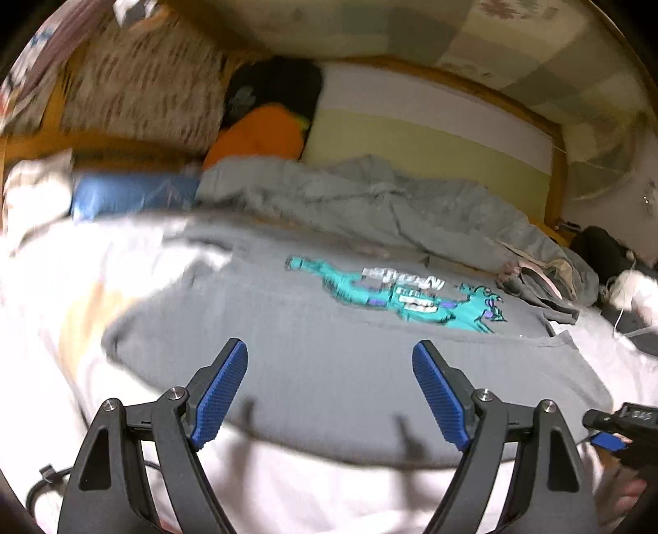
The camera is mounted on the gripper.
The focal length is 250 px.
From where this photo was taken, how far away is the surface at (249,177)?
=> 74.9 cm.
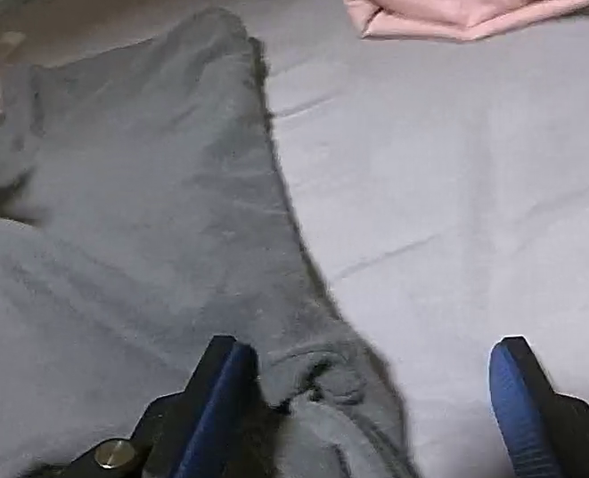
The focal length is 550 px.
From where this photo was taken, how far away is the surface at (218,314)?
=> 14.0 cm.
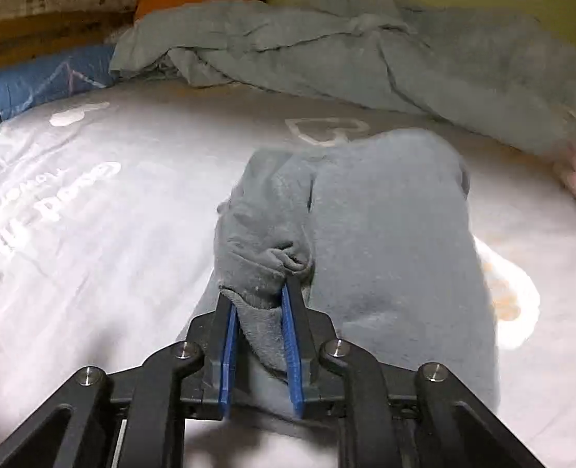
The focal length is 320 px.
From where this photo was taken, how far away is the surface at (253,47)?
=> 61.6 cm.
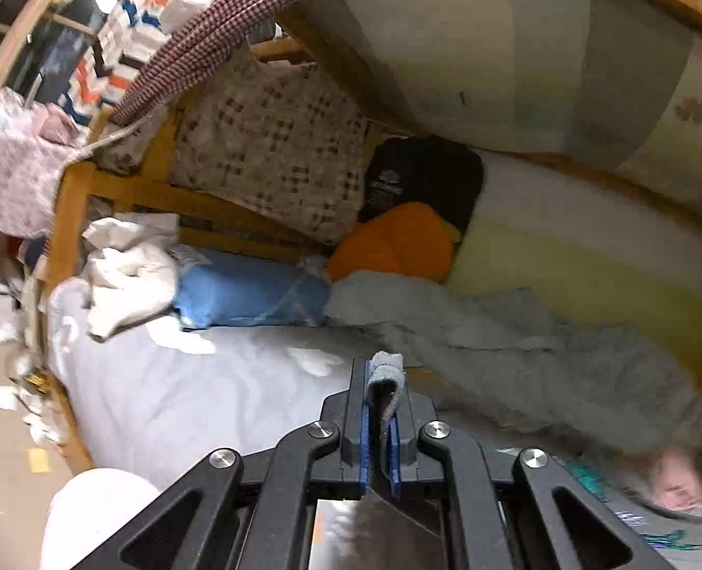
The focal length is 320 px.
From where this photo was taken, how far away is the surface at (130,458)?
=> 22.0 cm.
